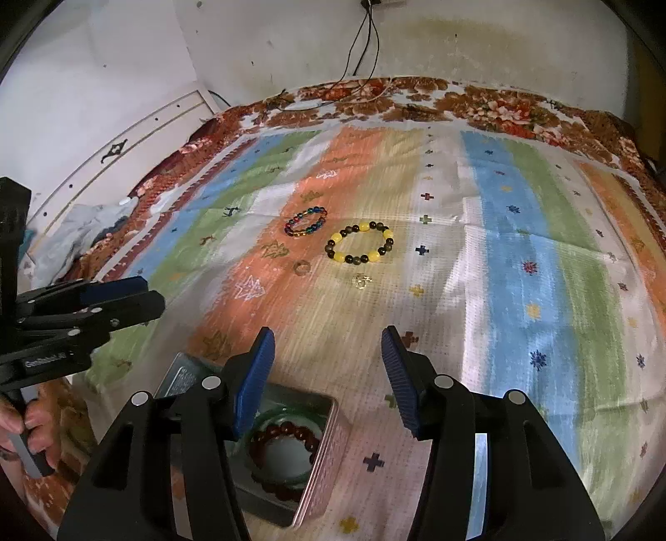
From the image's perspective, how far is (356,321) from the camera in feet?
0.817

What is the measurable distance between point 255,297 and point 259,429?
154mm

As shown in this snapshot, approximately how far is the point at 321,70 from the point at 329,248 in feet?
3.138

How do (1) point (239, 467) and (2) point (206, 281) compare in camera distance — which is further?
(2) point (206, 281)

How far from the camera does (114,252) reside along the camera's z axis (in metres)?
0.450

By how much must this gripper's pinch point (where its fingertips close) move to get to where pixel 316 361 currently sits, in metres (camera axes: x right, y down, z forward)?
(-0.015, 0.045, 0.098)

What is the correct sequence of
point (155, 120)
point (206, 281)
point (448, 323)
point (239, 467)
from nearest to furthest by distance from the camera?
point (239, 467) → point (448, 323) → point (206, 281) → point (155, 120)

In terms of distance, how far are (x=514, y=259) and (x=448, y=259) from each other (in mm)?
90

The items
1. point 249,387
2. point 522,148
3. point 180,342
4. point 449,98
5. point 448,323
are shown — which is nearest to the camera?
point 249,387

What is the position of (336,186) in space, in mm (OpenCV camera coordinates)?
(8, -149, 425)

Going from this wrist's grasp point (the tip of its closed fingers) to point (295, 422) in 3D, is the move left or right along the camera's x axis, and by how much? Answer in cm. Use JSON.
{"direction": "left", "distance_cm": 3.2}

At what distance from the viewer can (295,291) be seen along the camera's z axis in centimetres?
28.9

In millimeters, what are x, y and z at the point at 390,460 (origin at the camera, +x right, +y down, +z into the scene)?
(43, 139, 149)

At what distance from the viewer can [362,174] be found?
0.437 m

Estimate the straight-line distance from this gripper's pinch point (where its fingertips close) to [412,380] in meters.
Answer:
0.057

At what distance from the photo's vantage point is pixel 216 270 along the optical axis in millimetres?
335

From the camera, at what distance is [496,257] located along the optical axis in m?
0.261

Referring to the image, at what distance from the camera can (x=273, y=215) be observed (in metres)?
0.404

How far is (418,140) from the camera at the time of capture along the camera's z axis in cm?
50.1

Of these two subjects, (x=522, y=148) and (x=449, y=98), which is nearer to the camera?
(x=522, y=148)

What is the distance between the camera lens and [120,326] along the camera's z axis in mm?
107

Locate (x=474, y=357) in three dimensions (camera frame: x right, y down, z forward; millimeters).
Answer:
(126, 75, 194)

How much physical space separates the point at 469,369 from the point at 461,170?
0.349m

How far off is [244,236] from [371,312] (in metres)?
0.236

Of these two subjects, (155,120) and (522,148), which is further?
(155,120)

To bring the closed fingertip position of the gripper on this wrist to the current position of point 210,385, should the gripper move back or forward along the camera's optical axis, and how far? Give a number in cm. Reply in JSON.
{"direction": "back", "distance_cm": 5.7}

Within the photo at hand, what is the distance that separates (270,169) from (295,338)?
41.8 cm
